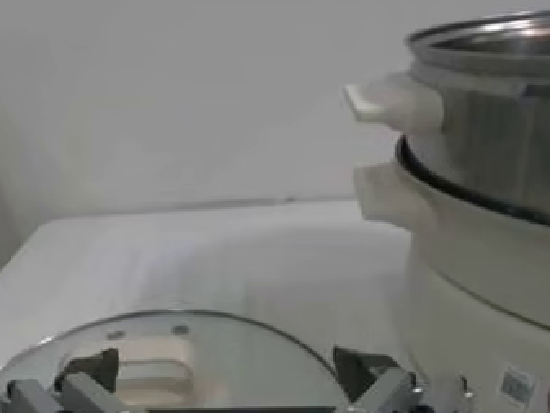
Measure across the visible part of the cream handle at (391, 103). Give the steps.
Real size ≈ 5.0 cm
Endpoints: (350, 103), (443, 103)
Apparent size = 443 - 350 = 93 px
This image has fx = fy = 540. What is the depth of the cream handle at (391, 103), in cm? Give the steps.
Depth = focal length × real size / apparent size = 540 × 5.0 / 93 = 29.0 cm
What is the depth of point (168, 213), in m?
0.701
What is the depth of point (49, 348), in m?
0.445
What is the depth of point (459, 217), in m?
0.282
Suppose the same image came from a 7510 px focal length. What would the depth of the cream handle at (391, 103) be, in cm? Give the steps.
Depth = focal length × real size / apparent size = 7510 × 5.0 / 93 = 403.8 cm
